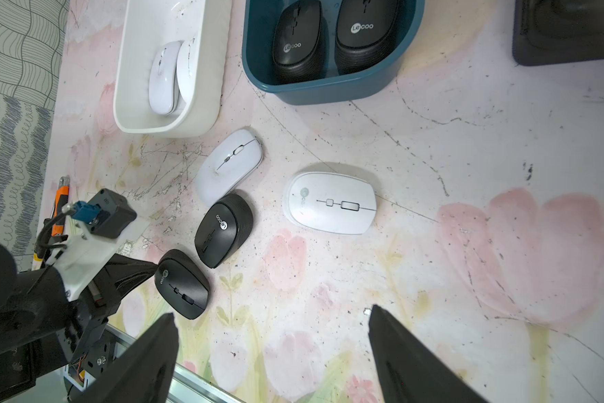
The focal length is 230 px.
If a tool sweeps the slim white mouse at pixel (x=230, y=166) rightward in the camera image, does the slim white mouse at pixel (x=230, y=166) get closer to the rounder white mouse at pixel (x=330, y=201)? Answer: yes
If the rounder white mouse at pixel (x=330, y=201) and the slim white mouse at pixel (x=230, y=166) were accidentally swapped, on which side of the slim white mouse at pixel (x=230, y=166) would the rounder white mouse at pixel (x=330, y=201) then be, left or right? Answer: left
